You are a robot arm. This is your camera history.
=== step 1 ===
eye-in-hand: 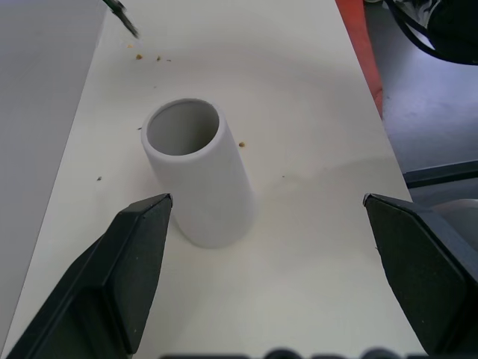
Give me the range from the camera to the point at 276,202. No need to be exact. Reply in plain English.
Along the camera's viewing axis, the point at 276,202 is 31 centimeters out.
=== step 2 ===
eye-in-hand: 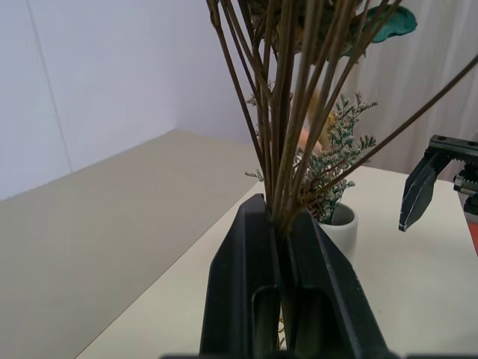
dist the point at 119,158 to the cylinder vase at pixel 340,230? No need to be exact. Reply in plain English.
The real-world distance between the point at 119,158 and the cylinder vase at pixel 340,230 is approximately 64 centimeters.
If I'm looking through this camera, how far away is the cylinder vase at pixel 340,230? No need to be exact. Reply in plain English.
The depth of the cylinder vase at pixel 340,230 is 28 centimeters.
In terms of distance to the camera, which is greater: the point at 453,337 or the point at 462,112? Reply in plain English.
Of the point at 453,337 and the point at 462,112, the one with the larger depth is the point at 462,112.
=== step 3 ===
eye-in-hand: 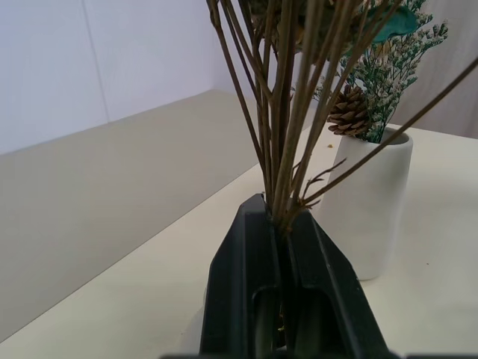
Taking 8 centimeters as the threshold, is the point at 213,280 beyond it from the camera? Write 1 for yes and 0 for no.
0
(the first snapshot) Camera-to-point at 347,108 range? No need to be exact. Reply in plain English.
Along the camera's viewing axis, the point at 347,108 is 36 centimeters out.
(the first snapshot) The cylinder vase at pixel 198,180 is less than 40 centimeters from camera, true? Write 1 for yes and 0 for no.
1
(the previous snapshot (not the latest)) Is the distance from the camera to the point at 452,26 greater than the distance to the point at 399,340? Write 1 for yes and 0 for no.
1
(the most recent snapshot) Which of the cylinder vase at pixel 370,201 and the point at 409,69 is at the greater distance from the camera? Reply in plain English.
Measured from the camera, the farther of the cylinder vase at pixel 370,201 and the point at 409,69 is the cylinder vase at pixel 370,201.
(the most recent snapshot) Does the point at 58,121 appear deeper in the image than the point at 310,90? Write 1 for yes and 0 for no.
1
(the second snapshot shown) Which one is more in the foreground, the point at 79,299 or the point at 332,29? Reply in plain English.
Between the point at 79,299 and the point at 332,29, the one that comes first in depth is the point at 332,29.
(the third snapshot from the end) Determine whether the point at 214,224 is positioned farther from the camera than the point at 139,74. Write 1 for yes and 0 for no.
0
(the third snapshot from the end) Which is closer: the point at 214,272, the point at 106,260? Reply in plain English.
Of the point at 214,272 and the point at 106,260, the camera is closer to the point at 106,260.
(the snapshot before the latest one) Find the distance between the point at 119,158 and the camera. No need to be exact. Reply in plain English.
The camera's distance to the point at 119,158 comes out to 76 centimeters.
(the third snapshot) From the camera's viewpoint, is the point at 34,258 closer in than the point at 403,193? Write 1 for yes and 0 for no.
0
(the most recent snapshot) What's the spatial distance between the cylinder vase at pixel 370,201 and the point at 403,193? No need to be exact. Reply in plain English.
In the real scene, the cylinder vase at pixel 370,201 and the point at 403,193 are separated by 4 centimeters, point to point.
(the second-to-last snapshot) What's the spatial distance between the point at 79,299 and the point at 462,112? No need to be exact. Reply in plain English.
The point at 79,299 and the point at 462,112 sit about 139 centimeters from each other.
